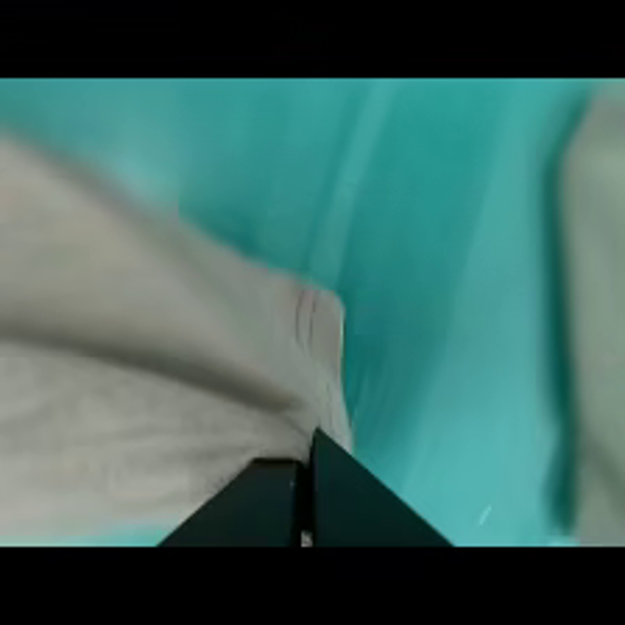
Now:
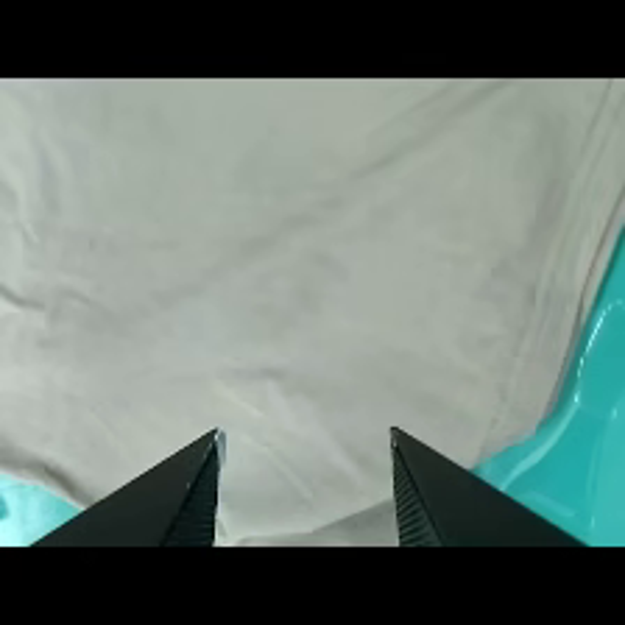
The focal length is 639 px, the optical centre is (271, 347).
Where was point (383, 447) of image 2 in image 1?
[286, 451]
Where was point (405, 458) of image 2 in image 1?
on the gripper
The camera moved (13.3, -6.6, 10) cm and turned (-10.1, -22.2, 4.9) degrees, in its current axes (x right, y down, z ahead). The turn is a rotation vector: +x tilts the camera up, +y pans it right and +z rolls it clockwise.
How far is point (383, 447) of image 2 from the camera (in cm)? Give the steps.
Same point in image 1: (286, 451)
Lens distortion: small
Without the rotation = (286, 451) rotated by (10.1, 22.2, -4.9) degrees = (553, 327)
Parallax in x = 553 − 383 = 170 px
Pixels from centre = 553 − 271 = 282 px
Depth = (focal length × move right − pixels from centre × move ahead) / parallax = (639 × 13.3 − 282 × 10) / 170 = (8498.7 − 2820) / 170 = 5678.7 / 170 = 33.4 cm
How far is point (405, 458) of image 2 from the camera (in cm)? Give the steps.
Same point in image 1: it moves with the camera, so can't triangulate
Estimated depth ≈ 14.4 cm
